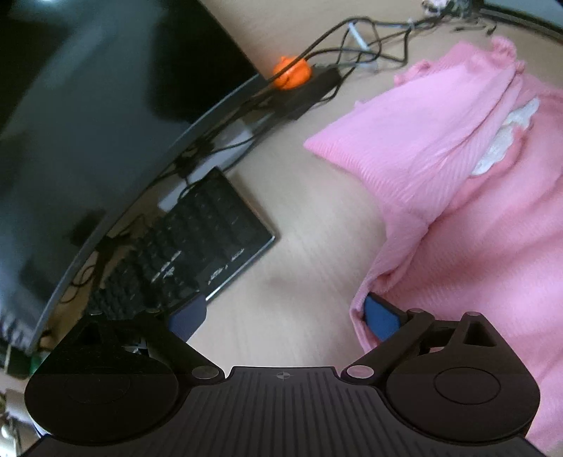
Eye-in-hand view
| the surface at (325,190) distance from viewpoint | 246 millimeters |
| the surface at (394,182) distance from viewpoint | 170 millimeters |
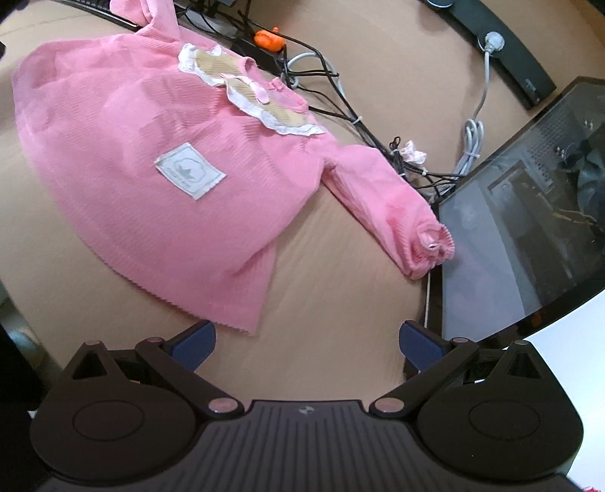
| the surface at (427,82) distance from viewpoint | 406 millimeters |
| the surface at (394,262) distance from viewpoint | 323 millimeters |
